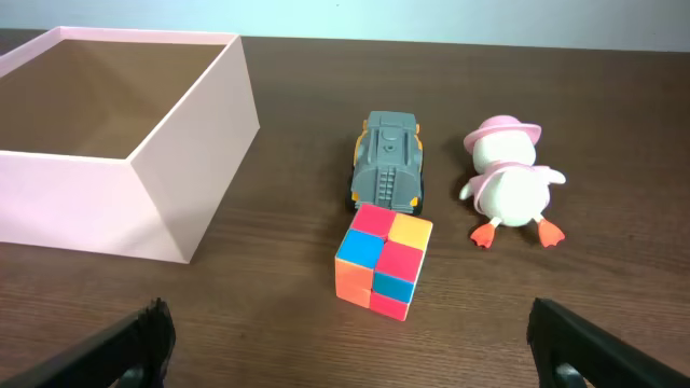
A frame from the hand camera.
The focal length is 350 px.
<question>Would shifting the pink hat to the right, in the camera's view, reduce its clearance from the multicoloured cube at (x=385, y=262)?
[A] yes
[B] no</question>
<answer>[B]</answer>
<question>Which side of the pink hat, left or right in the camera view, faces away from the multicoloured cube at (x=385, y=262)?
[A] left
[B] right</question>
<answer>[B]</answer>
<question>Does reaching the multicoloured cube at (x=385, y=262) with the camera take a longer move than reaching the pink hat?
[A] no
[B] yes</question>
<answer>[A]</answer>
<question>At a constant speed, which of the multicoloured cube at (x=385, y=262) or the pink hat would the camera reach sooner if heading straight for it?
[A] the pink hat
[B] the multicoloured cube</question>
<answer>[B]</answer>
